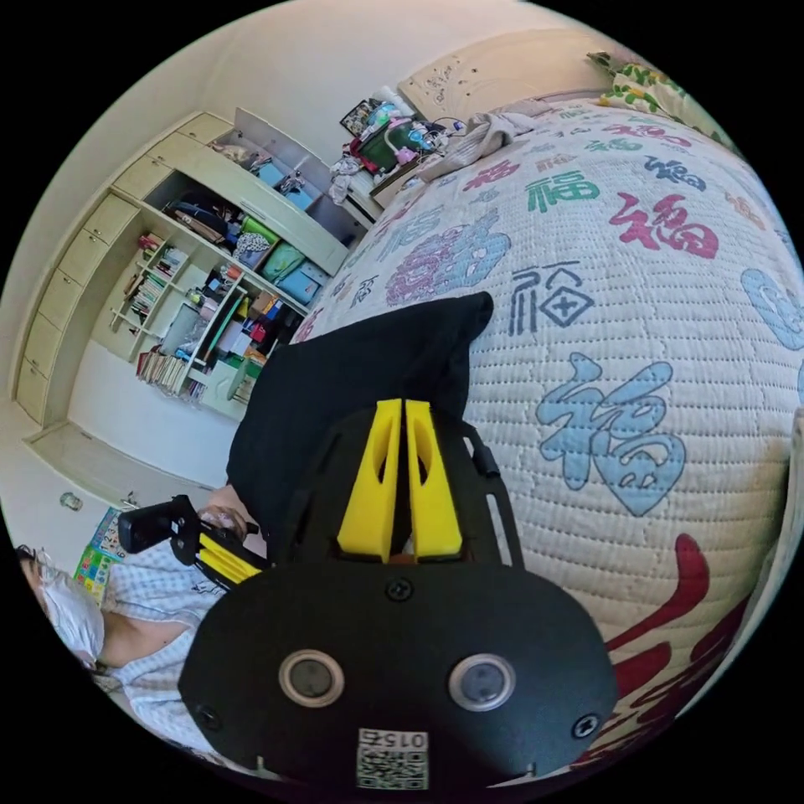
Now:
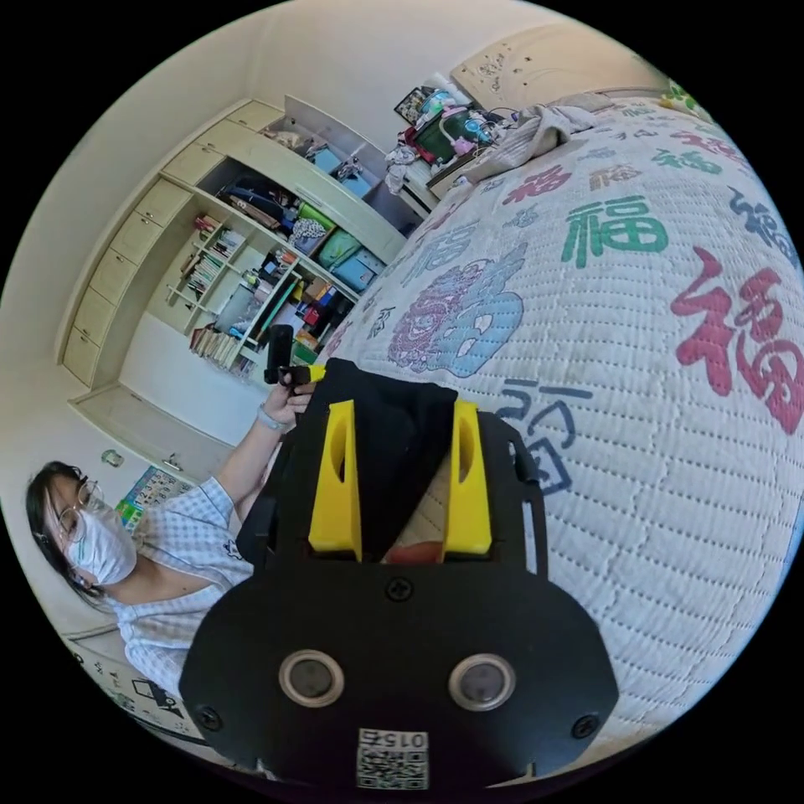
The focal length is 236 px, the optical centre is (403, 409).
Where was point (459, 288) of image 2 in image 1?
[444, 245]
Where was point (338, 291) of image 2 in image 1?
[285, 304]
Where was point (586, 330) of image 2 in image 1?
[560, 237]
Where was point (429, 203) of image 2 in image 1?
[372, 211]
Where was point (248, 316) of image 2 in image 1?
[194, 336]
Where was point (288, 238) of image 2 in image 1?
[232, 253]
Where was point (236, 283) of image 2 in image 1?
[180, 303]
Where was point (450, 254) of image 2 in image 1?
[423, 230]
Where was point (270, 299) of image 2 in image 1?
[216, 316]
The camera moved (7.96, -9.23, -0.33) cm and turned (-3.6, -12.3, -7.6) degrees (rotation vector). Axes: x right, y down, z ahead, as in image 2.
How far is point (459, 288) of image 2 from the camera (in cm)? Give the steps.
Same point in image 1: (444, 245)
Lens distortion: too large to triangulate
Depth: about 24.2 cm
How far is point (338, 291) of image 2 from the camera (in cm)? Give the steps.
Same point in image 1: (285, 304)
Lens distortion: too large to triangulate
Depth: about 193.9 cm
